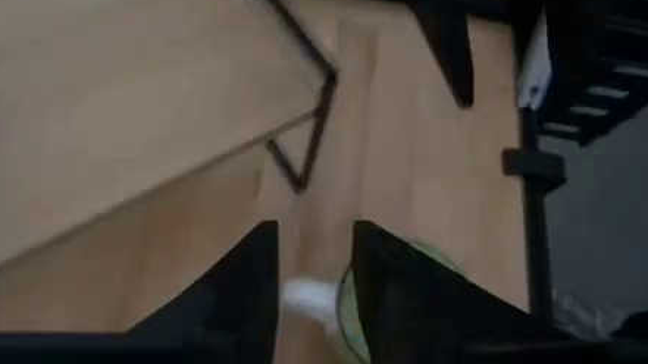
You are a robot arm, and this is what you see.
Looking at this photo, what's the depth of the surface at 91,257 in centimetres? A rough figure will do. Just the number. 38
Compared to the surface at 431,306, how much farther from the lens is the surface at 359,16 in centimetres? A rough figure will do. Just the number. 45
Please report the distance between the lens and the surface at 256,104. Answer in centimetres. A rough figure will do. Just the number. 29
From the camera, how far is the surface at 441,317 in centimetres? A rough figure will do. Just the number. 7
